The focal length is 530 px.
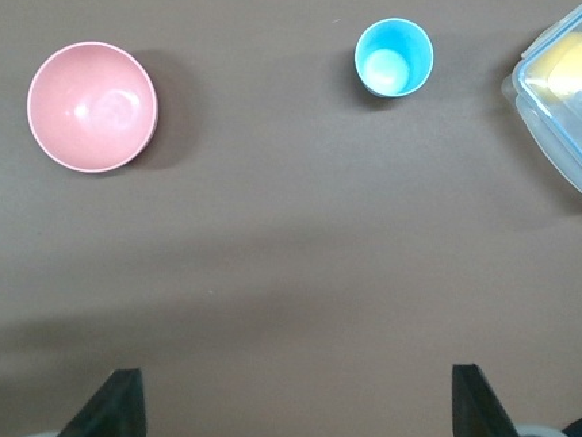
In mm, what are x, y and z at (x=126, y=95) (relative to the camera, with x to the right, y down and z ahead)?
(-180, -136, 583)

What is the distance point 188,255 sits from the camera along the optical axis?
2.003 ft

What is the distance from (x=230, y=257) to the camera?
0.607 metres

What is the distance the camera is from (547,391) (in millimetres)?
592

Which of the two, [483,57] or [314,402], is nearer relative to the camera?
[483,57]

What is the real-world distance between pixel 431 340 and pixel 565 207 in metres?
0.215

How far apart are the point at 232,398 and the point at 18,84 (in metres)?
0.434

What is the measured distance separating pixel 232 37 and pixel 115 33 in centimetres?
13.2

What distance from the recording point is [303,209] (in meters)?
0.595

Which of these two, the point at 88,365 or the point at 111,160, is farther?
the point at 88,365

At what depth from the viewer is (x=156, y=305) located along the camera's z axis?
61.9cm

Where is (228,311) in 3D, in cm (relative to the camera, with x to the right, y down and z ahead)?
(-7.0, 10.5, 61.3)

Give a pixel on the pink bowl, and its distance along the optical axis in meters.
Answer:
(92, 107), 0.589 meters

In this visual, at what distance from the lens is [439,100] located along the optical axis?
57.1cm

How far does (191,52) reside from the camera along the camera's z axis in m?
0.590

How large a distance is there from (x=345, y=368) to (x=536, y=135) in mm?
331

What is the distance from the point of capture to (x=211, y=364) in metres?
0.620
